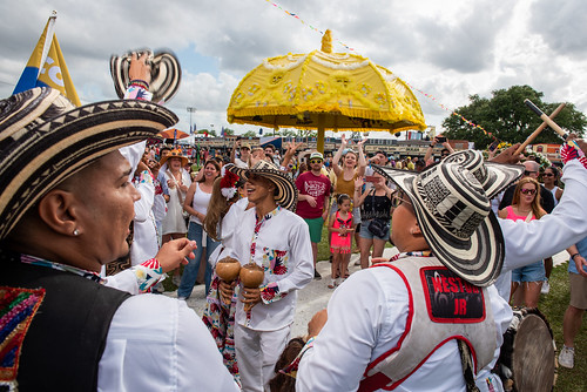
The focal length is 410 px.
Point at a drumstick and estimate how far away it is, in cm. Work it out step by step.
Pixel: (539, 129)
Endpoints: (514, 154), (565, 103)
Size in the image = sqrt((565 - 514)^2 + (154 - 103)^2) = 72 px
Physical size: about 25.5 cm
Depth = focal length * physical size / size in the image = 410 * 25.5 / 72 = 145.2 cm
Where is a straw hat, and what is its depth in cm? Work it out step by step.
Pixel: (459, 214)
Endpoints: (433, 166), (494, 279)
Size in the image = sqrt((494 - 433)^2 + (279 - 166)^2) = 128 px
Physical size: about 30.7 cm
Depth = focal length * physical size / size in the image = 410 * 30.7 / 128 = 98.3 cm
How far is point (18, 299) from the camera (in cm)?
63.7
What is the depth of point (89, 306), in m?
0.642
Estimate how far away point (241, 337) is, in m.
1.662
